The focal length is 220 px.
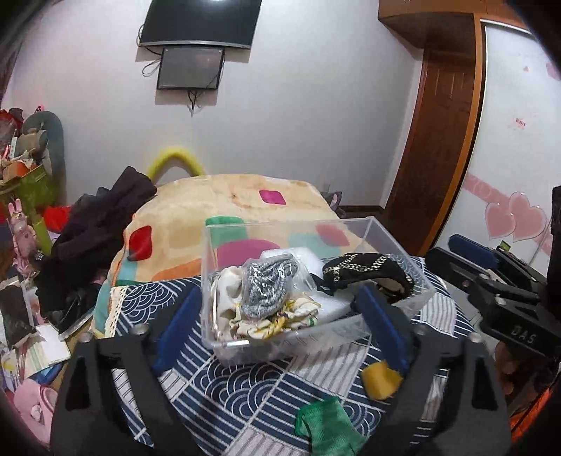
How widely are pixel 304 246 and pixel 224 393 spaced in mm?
221

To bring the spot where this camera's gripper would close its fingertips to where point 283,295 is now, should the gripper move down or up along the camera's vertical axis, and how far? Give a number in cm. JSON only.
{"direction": "down", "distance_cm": 2.6}

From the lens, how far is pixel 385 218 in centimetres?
223.4

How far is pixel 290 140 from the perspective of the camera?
1.536 metres

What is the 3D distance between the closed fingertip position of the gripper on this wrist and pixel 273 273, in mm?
66

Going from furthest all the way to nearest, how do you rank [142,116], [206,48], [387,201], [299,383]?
[387,201] > [142,116] > [206,48] > [299,383]

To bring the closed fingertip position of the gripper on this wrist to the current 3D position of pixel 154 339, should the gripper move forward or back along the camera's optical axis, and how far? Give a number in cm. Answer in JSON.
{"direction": "back", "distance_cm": 6.7}

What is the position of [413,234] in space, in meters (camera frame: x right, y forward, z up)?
(1.356, 1.910, -0.080)

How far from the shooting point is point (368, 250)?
333 millimetres

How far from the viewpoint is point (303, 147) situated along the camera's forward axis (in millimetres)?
1610

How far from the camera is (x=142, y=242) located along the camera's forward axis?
0.456m

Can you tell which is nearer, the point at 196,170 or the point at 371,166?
the point at 196,170

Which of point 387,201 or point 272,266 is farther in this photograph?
point 387,201

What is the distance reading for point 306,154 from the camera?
5.416 feet

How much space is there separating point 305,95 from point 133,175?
128.4 cm

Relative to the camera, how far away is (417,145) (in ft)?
5.708

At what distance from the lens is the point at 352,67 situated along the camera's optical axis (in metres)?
1.336

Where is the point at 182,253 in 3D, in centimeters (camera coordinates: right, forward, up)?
(-23.1, 46.9, -6.3)

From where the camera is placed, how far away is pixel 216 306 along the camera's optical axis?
0.172 m

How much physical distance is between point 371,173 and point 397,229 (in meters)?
0.677

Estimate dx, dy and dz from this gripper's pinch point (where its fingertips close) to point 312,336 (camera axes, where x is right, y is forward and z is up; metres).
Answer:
(0.028, 0.040, -0.062)

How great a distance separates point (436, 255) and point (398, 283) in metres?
0.094

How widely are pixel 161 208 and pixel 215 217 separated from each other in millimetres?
162

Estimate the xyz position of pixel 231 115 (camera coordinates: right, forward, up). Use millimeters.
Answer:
(-324, 1279, 737)

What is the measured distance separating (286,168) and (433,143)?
1.445 metres

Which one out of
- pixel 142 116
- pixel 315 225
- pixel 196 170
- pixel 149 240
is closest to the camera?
pixel 315 225
